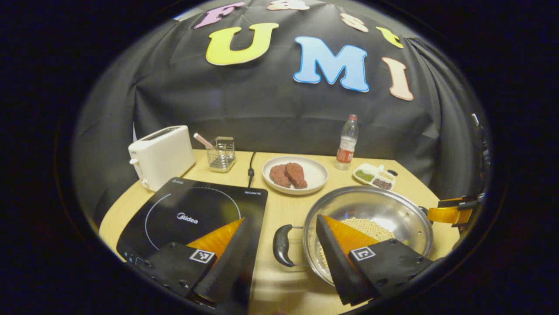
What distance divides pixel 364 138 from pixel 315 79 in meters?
0.364

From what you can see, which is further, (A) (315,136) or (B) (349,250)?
(A) (315,136)

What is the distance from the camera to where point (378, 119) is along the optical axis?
0.506 m

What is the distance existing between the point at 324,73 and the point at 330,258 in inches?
25.23

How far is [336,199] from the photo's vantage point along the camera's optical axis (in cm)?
25.6

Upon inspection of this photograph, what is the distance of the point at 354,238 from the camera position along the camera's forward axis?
0.086 meters

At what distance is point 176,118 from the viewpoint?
524 millimetres

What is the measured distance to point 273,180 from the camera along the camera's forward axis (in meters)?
0.409

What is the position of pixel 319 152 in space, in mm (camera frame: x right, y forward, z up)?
(180, 612, 38)

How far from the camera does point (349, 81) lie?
460 millimetres

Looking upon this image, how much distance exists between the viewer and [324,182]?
37.1cm

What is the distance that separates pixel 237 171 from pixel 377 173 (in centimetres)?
52.8

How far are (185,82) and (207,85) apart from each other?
0.451ft

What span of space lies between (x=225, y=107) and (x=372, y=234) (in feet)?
2.237

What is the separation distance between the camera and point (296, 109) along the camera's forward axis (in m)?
0.523

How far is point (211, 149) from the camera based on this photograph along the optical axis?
0.435 meters

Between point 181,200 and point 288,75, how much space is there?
23.06 inches

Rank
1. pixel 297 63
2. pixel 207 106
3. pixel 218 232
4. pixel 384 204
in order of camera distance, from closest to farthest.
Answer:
1. pixel 218 232
2. pixel 384 204
3. pixel 297 63
4. pixel 207 106

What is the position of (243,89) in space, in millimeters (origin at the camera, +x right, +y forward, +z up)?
(-152, 490, 325)

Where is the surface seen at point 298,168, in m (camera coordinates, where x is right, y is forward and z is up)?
(0.059, 0.452, -0.031)

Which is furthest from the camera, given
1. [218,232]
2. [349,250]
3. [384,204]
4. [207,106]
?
[207,106]

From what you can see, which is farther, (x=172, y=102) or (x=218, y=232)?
(x=172, y=102)

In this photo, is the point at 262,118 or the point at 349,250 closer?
the point at 349,250
